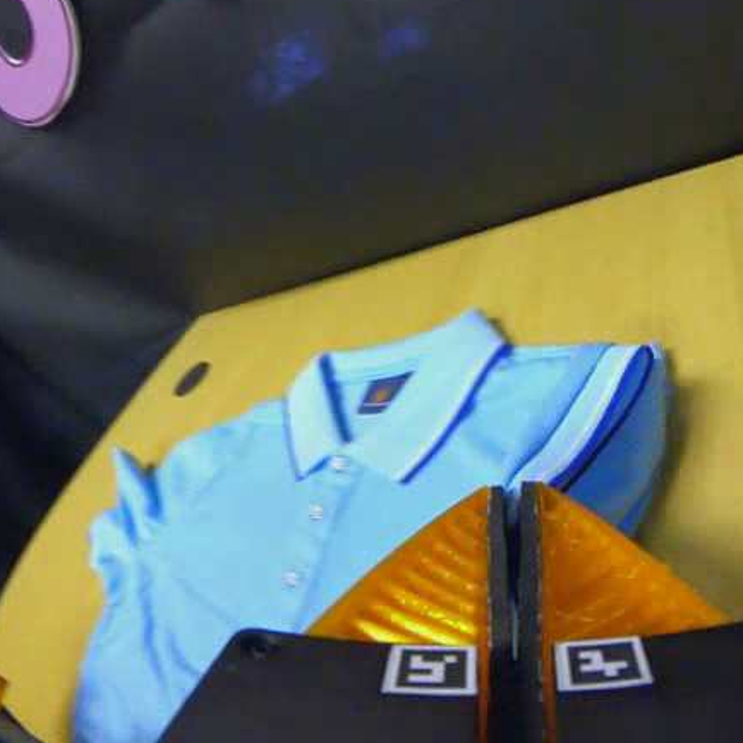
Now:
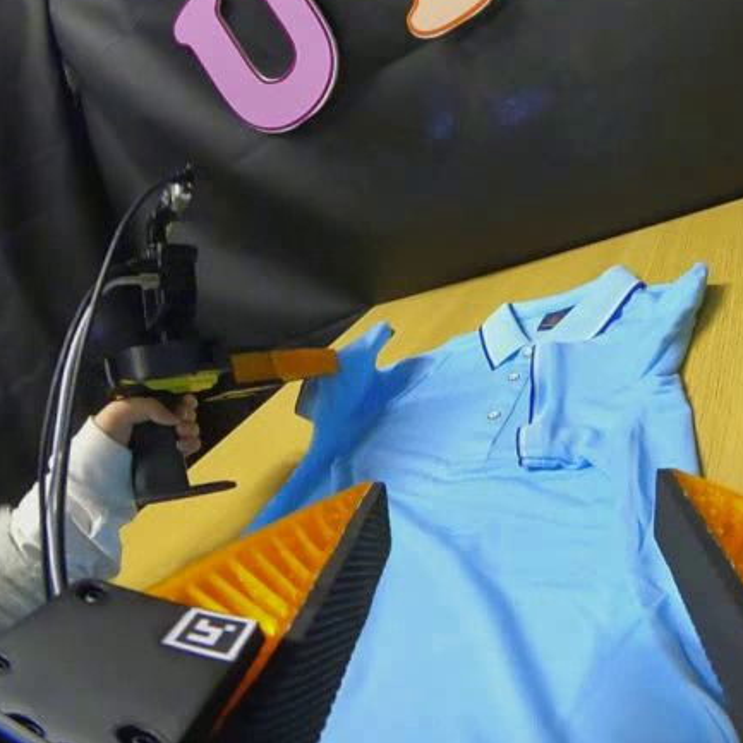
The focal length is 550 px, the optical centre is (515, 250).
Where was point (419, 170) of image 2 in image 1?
[196, 162]
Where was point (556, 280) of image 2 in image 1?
[403, 313]
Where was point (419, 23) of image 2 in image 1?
out of view
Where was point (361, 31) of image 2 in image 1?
out of view
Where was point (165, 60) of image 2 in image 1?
out of view
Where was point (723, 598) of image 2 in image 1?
on the gripper
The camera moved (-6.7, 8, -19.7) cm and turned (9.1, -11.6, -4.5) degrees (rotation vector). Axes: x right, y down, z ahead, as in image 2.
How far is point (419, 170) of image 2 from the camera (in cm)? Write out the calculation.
In image 1: (196, 162)
Lens distortion: too large to triangulate
Depth ≈ 68.9 cm
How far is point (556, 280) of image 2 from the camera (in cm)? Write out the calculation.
In image 1: (403, 313)
Lens distortion: too large to triangulate
Depth ≈ 61.1 cm
